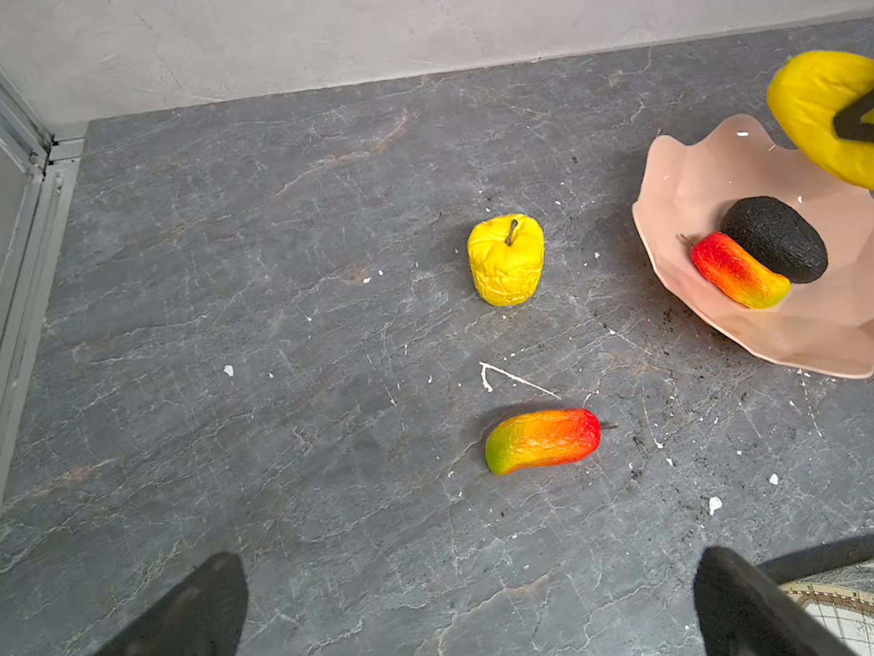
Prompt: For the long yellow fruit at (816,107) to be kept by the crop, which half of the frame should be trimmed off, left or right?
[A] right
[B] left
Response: B

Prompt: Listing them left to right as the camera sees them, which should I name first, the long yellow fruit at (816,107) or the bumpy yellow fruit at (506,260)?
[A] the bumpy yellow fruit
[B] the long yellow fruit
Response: A

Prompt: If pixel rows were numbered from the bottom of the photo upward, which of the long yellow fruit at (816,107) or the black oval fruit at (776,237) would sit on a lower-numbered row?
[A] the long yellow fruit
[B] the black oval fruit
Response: B

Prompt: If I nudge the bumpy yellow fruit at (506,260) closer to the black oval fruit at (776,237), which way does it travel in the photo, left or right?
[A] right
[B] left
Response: A

